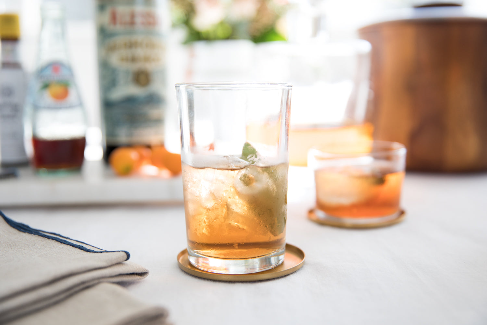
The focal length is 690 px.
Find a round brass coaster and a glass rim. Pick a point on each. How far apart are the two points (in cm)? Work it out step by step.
Round brass coaster: pixel (274, 273), depth ≈ 44.7 cm
Glass rim: pixel (233, 85), depth ≈ 44.0 cm
Gap across the image ≈ 12.3 cm
Depth gap = 44.7 - 44.0 = 0.7 cm
Straight-line distance = sqrt(gap across the image^2 + depth gap^2) = sqrt(12.3^2 + 0.7^2) = 12.3 cm
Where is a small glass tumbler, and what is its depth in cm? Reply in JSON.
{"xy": [234, 173], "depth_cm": 44.3}
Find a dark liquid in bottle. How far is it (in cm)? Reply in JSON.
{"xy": [58, 153], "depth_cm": 69.8}
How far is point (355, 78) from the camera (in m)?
0.793
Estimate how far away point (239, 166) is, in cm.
44.5
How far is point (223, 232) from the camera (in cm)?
44.2
